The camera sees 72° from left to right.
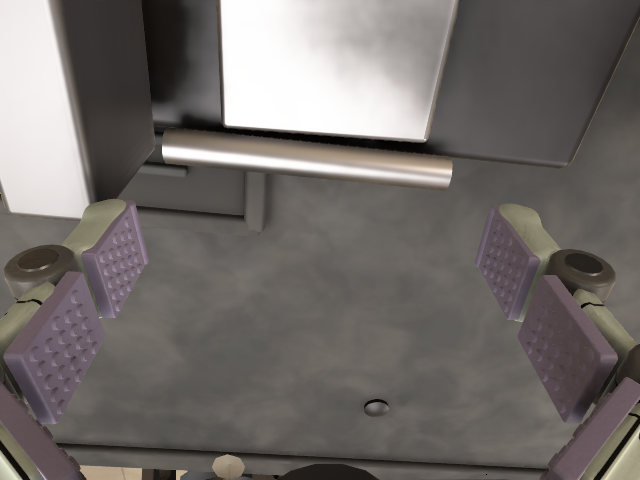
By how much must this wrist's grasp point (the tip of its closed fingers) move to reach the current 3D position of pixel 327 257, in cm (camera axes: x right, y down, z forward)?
(0.7, 1.4, 13.8)

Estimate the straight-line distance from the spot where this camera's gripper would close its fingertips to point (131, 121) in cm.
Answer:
7.4

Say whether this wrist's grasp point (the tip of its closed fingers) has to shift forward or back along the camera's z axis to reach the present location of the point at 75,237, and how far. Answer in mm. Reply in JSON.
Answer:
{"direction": "back", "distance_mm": 25}

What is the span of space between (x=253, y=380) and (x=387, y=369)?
0.104 meters

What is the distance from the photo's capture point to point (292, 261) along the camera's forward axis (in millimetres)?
280

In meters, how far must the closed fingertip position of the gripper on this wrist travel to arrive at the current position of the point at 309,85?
0.070

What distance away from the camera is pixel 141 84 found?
158 mm

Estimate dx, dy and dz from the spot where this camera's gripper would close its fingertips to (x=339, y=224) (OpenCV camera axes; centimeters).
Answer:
(1.4, -0.6, 12.4)

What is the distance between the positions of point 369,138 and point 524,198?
0.386 feet

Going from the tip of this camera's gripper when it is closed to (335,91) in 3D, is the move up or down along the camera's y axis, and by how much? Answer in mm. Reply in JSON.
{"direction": "up", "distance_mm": 57}

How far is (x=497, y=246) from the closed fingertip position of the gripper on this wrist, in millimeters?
55

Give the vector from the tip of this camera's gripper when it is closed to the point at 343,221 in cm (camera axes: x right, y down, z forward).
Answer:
(1.6, -0.8, 12.3)

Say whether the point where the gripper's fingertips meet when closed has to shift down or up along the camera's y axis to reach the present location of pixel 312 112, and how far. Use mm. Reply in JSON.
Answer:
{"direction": "up", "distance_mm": 50}

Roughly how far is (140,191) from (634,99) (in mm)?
263

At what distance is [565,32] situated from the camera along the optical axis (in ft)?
0.586

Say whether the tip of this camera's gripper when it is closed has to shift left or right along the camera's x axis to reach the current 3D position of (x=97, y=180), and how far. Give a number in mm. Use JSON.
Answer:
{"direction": "left", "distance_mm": 63}

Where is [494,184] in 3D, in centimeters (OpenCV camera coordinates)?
(9.9, -3.1, 25.1)

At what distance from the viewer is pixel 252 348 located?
32.4cm

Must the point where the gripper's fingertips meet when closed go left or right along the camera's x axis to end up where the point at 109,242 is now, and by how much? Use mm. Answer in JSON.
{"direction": "left", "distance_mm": 53}

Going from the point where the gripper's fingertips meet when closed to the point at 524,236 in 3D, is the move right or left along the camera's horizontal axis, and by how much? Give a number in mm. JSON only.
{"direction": "right", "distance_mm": 57}
